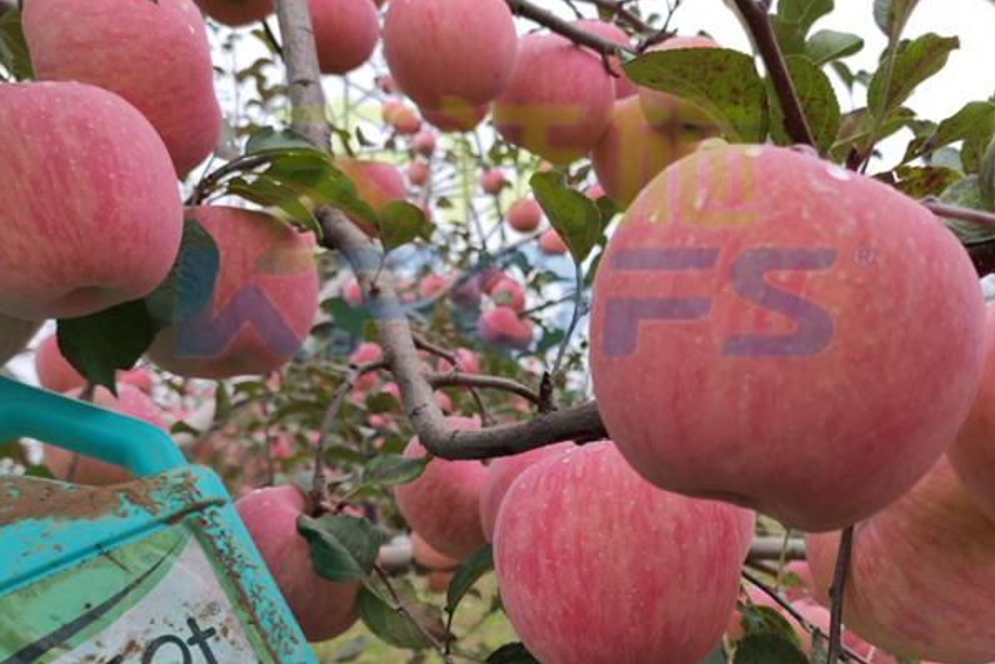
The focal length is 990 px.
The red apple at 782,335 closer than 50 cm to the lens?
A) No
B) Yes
B
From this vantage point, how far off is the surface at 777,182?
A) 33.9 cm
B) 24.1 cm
B
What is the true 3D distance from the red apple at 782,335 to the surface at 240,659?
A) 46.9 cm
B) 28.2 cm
B
